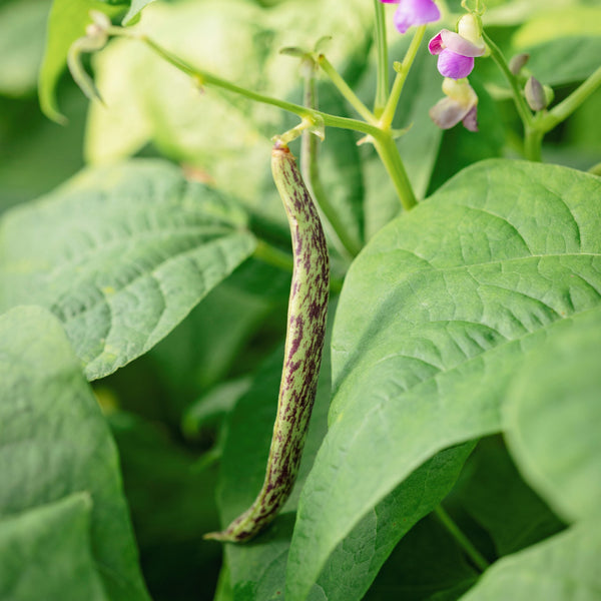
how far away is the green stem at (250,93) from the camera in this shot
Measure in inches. 11.9 inches
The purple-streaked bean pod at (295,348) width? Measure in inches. 0.4 inches
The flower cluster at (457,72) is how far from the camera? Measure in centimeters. 29.3 centimeters
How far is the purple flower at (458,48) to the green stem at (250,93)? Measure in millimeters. 66 millimeters
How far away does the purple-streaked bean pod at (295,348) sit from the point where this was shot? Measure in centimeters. 28.9 centimeters
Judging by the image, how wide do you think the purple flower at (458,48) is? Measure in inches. 0.6 inches
